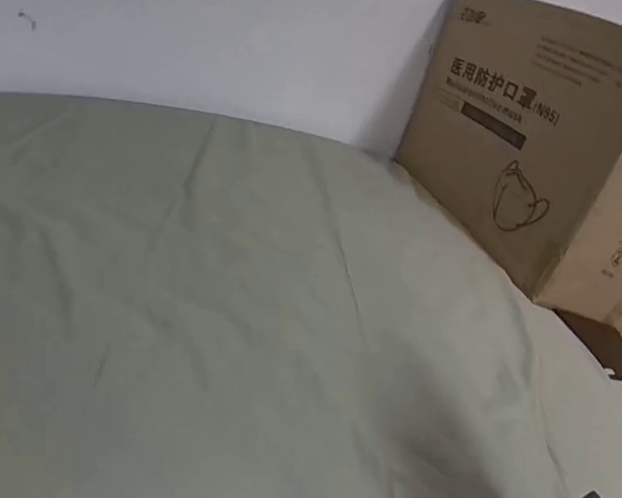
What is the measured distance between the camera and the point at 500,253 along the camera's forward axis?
85.4 cm

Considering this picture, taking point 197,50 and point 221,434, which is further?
point 197,50

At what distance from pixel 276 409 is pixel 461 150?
0.85 m

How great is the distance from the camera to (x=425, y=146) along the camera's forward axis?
3.700 feet

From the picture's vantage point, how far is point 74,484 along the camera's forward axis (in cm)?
20.9

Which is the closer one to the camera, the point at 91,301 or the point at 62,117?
the point at 91,301

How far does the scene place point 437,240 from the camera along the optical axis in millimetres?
783

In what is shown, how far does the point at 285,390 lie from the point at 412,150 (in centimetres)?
95.3

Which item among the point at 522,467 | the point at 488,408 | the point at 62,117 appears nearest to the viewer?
the point at 522,467

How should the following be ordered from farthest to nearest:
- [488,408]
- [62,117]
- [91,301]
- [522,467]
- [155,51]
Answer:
[155,51]
[62,117]
[488,408]
[522,467]
[91,301]

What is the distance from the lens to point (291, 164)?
2.768ft

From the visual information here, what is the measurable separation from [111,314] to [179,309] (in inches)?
2.39

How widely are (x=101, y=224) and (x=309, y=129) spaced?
0.77 meters

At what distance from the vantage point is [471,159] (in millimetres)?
969

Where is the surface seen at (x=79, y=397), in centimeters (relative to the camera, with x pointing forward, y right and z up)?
(26.2, -15.2, -9.7)

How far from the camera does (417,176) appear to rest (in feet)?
3.75

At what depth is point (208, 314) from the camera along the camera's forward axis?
388 millimetres

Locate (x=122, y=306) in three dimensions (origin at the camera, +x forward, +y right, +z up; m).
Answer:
(0.357, -0.157, -0.045)

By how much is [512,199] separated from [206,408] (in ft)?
2.46

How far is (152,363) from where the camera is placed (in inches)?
12.41

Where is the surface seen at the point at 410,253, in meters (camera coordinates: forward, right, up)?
(0.683, 0.149, -0.003)

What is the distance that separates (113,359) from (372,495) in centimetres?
21.5

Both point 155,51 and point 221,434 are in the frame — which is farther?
point 155,51
